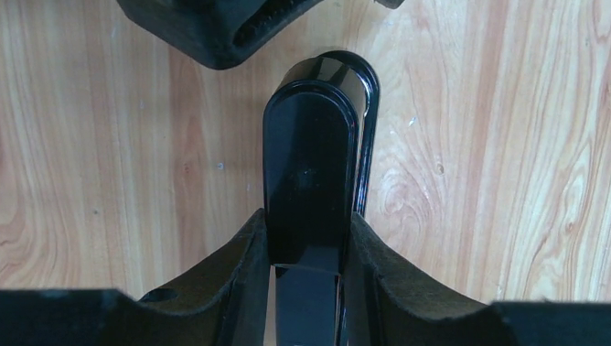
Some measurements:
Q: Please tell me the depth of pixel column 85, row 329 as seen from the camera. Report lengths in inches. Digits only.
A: 1.3
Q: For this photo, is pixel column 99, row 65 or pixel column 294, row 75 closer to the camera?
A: pixel column 294, row 75
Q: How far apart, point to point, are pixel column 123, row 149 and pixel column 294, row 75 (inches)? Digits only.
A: 4.4
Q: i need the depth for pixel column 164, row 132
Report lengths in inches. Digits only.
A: 7.2
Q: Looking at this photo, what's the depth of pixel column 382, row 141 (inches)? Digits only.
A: 7.4
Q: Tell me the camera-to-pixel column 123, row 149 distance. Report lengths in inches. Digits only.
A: 7.3
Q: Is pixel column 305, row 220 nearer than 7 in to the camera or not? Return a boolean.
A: true
